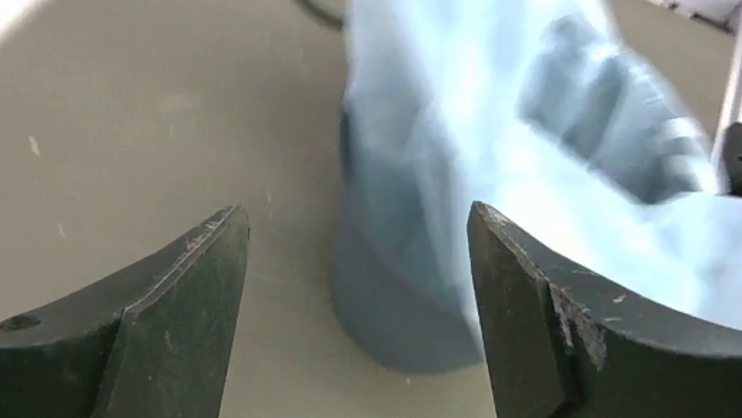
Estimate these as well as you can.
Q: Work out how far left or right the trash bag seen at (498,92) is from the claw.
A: Right: 5.4 centimetres.
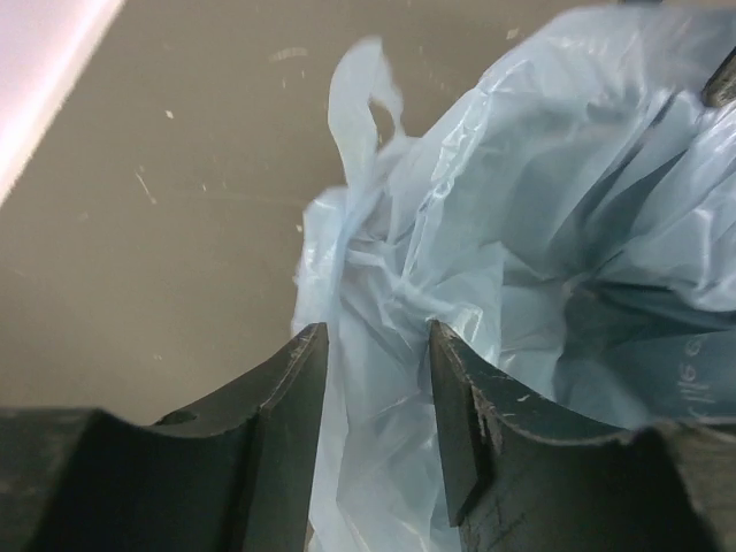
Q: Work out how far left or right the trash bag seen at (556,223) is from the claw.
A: Right: 8.9 centimetres.
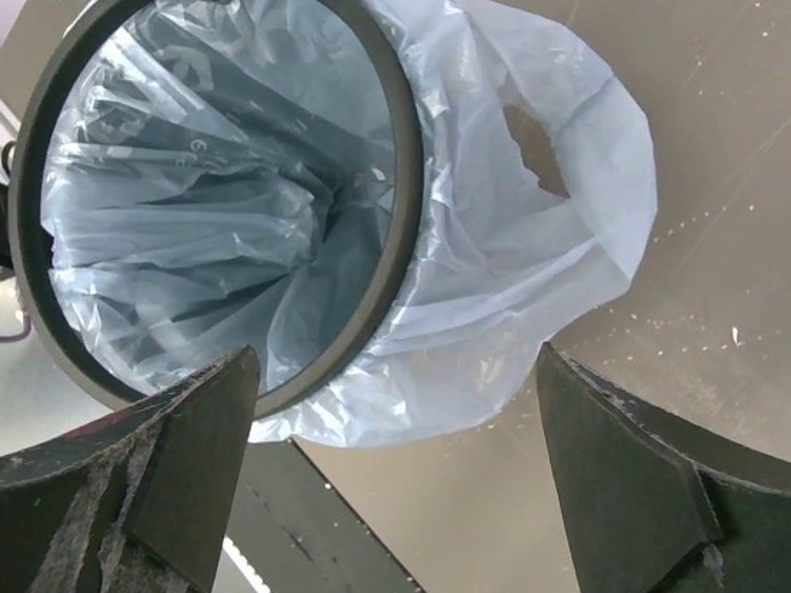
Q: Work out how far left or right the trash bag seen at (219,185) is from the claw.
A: Left: 10.9 centimetres.
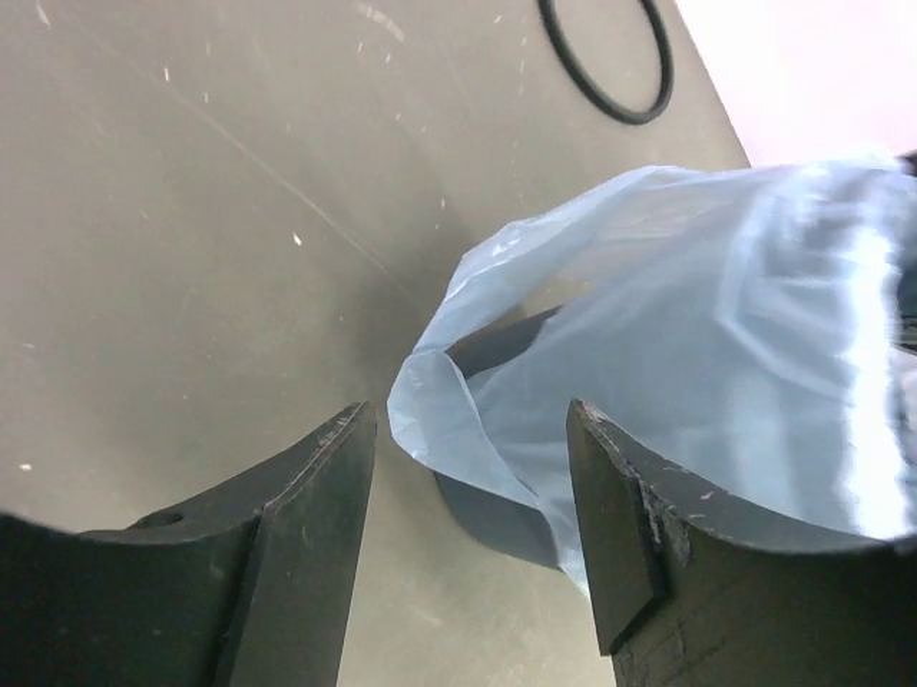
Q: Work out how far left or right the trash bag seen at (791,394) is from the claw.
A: Right: 11.2 centimetres.
